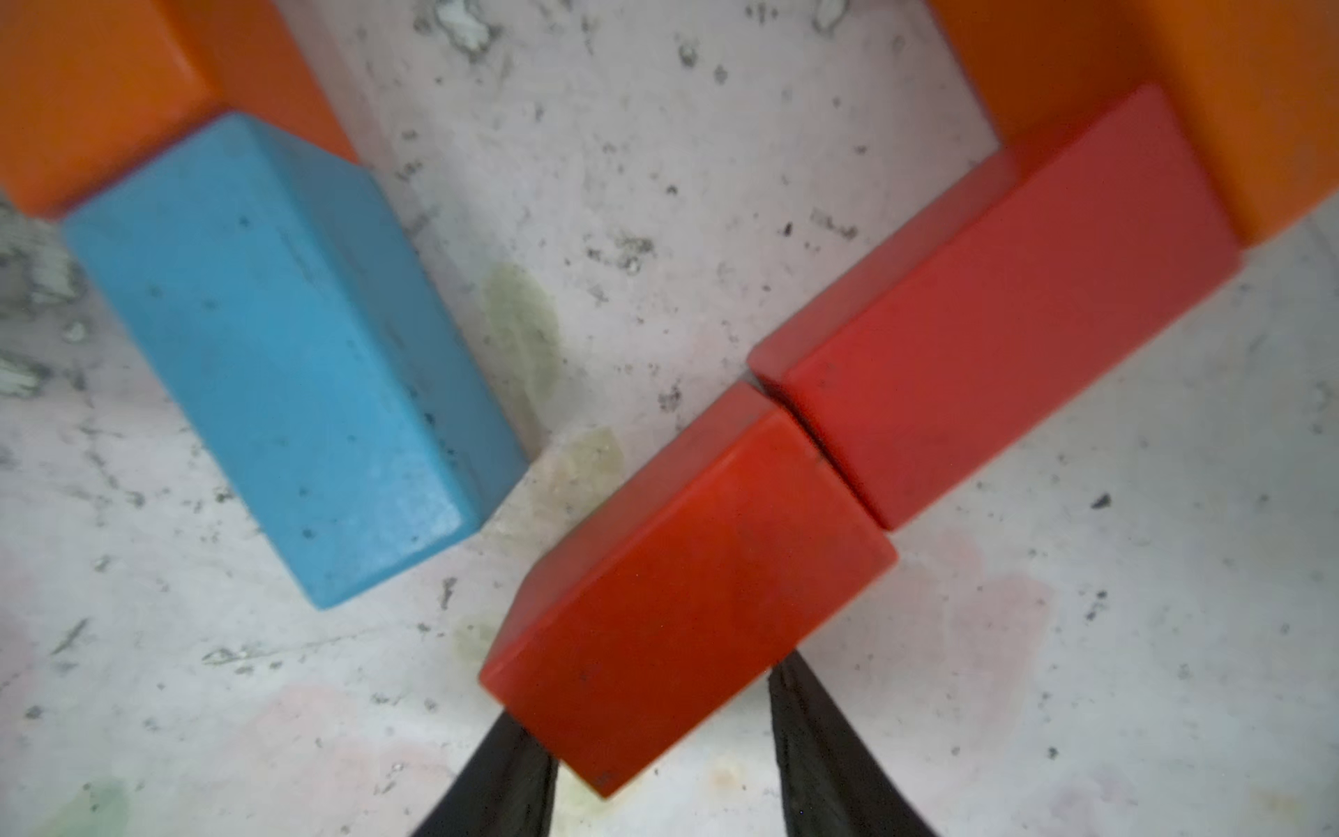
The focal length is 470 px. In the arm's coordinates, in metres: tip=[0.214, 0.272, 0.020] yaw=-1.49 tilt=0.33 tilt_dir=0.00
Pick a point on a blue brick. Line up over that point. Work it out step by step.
Blue brick: at (248, 257)
Where the gripper would land: (666, 679)
Offset right in the picture ≈ -0.053 m
Offset up in the picture ≈ 0.073 m
Picture right, in the arm's axes = (cos(yaw), sin(yaw)) = (cos(-1.49), sin(-1.49)) = (0.081, -0.997)
Picture up, in the arm's axes = (-sin(yaw), cos(yaw)) = (0.997, 0.081)
Move = offset right · picture right + offset up · picture up = -0.053 · (0.081, -0.997) + 0.073 · (0.997, 0.081) = (0.068, 0.059) m
Target = tip + move = (0.214, 0.272) + (0.068, 0.059) = (0.282, 0.331) m
Length of the move = √(0.068² + 0.059²) = 0.090 m
Lined up before moving (within 0.02 m)? 0.090 ≥ 0.02, so no
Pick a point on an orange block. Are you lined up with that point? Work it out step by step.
Orange block: at (118, 74)
Where the gripper would land: (666, 679)
Offset right in the picture ≈ -0.064 m
Offset up in the picture ≈ 0.091 m
Picture right, in the arm's axes = (cos(yaw), sin(yaw)) = (cos(-1.49), sin(-1.49)) = (0.081, -0.997)
Picture up, in the arm's axes = (-sin(yaw), cos(yaw)) = (0.997, 0.081)
Move = offset right · picture right + offset up · picture up = -0.064 · (0.081, -0.997) + 0.091 · (0.997, 0.081) = (0.086, 0.071) m
Target = tip + move = (0.214, 0.272) + (0.086, 0.071) = (0.300, 0.343) m
Length of the move = √(0.086² + 0.071²) = 0.112 m
Lined up (within 0.02 m)? 0.112 ≥ 0.02, so no
